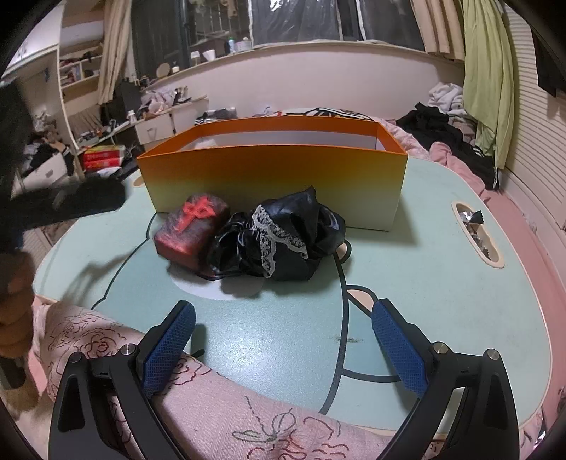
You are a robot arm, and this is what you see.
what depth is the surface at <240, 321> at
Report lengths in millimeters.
120 millimeters

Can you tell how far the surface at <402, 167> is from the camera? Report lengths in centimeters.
12.8 centimeters

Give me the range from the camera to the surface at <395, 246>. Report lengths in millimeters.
156 millimeters

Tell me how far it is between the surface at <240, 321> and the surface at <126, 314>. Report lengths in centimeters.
9.1 centimeters

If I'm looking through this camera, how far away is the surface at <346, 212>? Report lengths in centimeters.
16.5 centimeters

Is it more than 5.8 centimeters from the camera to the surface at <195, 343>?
yes

